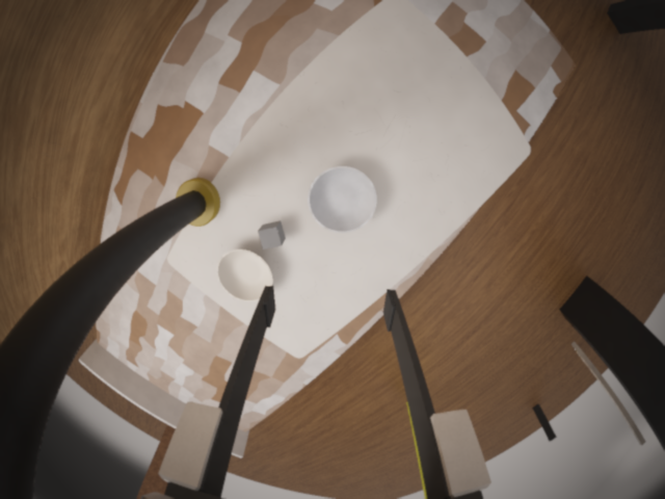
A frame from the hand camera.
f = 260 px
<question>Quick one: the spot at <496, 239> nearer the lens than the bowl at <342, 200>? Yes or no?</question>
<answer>No.</answer>
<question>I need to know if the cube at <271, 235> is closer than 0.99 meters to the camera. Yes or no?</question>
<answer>Yes.</answer>
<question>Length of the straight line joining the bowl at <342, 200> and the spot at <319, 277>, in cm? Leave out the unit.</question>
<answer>15.6</answer>
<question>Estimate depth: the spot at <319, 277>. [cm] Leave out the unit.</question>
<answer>49.8</answer>
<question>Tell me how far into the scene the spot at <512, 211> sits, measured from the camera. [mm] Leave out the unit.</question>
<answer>1140</answer>
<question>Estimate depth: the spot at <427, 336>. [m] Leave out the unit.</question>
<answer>1.472</answer>
